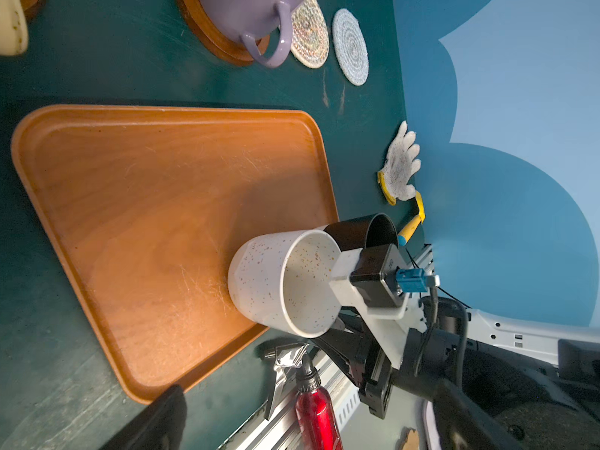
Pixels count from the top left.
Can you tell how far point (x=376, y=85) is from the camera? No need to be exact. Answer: Roughly 53 cm.
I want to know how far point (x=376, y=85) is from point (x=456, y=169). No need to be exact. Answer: I get 29 cm.
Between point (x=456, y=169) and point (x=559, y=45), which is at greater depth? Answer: Point (x=456, y=169) is further away.
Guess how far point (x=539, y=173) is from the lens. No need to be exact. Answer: It's about 54 cm away.
